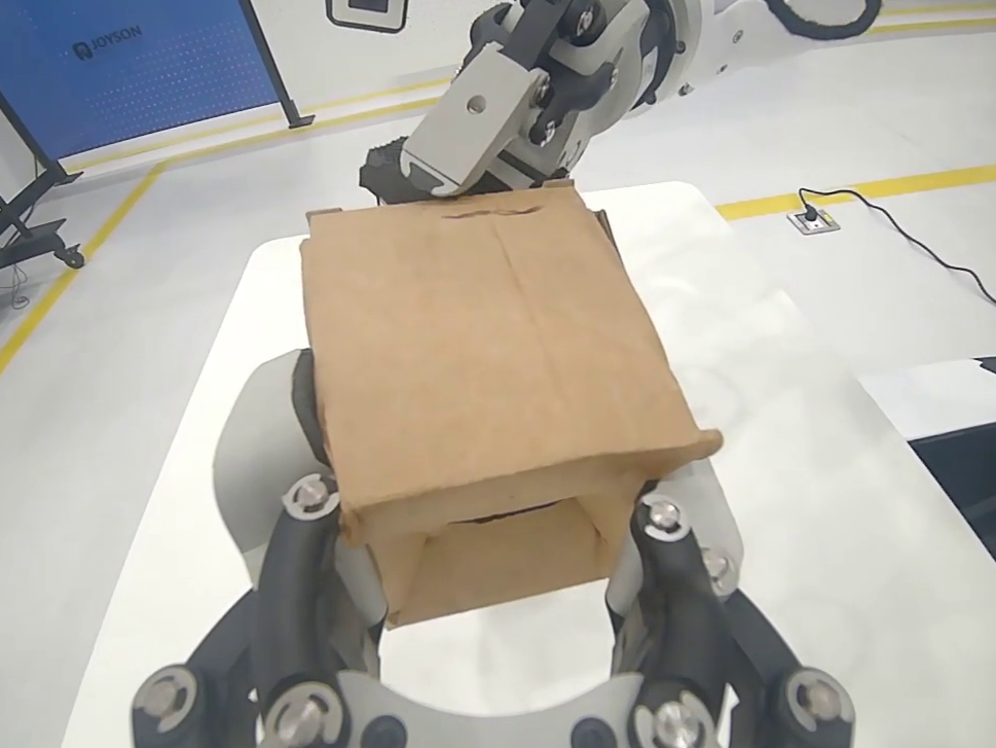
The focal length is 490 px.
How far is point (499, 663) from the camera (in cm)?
29.0
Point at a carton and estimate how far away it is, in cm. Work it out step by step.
Position in the image: (493, 358)
Opposite edges: (321, 428), (664, 351)
Span in the image = √((664 − 321)² + (428 − 351)²) = 352 px
Real span ≈ 7.1 cm
Depth = focal length × real span ÷ span in the image = 490 × 7.1 ÷ 352 = 9.9 cm
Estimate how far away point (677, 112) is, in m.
2.182
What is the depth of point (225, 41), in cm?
247.9
